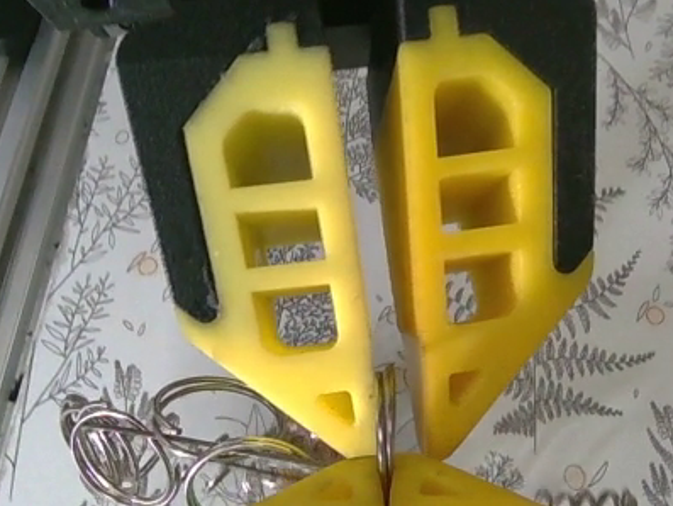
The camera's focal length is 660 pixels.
pixel (534, 430) depth value (centimeters): 24.1
nearer of pixel (483, 386) and pixel (195, 382): pixel (483, 386)
extra camera distance pixel (661, 92) compared to pixel (294, 459) (centimeters): 7.2
